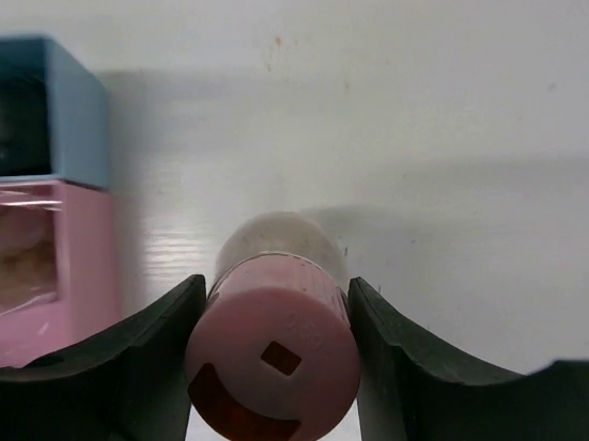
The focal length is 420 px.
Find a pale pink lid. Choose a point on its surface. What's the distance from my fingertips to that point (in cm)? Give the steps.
Where the fingertips would meet: at (276, 286), depth ≈ 14.9 cm
Pale pink lid: at (272, 348), depth ≈ 10.5 cm
Forward = object depth - fingertip depth = 10.5 - 14.9 = -4.4 cm
Right of the fingertips ≈ 0.1 cm
Down from the fingertips ≈ 1.0 cm
Straight-line distance = sqrt(forward^2 + right^2 + down^2) = sqrt((-4.4)^2 + 0.1^2 + 1.0^2) = 4.5 cm
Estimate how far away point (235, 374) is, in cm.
10.6
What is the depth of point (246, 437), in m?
0.108
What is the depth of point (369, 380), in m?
0.105
